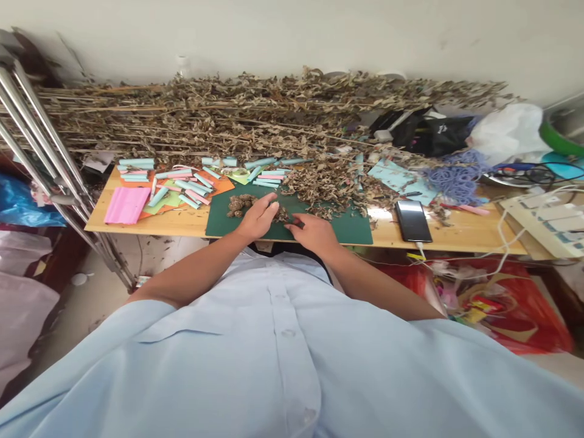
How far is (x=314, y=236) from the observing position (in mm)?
450

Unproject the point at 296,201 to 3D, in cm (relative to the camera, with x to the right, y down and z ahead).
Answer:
(0.7, -6.8, 57.7)

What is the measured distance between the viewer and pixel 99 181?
1.900 ft

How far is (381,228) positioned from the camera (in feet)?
2.013

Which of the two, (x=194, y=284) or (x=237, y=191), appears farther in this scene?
(x=237, y=191)

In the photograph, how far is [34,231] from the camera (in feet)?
2.022

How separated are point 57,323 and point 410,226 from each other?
173.0 centimetres

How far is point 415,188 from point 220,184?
1.886 ft

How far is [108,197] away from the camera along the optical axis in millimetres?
445

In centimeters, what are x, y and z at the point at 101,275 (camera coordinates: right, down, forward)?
(-113.9, 45.8, 92.6)

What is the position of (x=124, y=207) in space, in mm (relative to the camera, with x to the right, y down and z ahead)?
(-447, -43, 429)

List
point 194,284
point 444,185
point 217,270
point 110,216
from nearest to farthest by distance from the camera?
point 194,284
point 217,270
point 110,216
point 444,185

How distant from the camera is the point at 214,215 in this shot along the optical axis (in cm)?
50.1

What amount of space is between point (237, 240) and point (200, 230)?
14.2 cm

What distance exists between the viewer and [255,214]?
431mm

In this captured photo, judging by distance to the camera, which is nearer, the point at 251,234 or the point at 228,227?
the point at 251,234

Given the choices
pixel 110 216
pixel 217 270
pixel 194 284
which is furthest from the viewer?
pixel 110 216

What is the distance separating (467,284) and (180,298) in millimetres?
1140

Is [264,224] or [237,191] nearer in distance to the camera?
[264,224]

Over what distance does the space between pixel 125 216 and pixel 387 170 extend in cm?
74.4

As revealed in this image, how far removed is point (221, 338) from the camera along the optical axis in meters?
0.175

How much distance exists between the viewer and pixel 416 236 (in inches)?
24.32

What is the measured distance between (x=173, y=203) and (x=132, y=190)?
4.72 inches
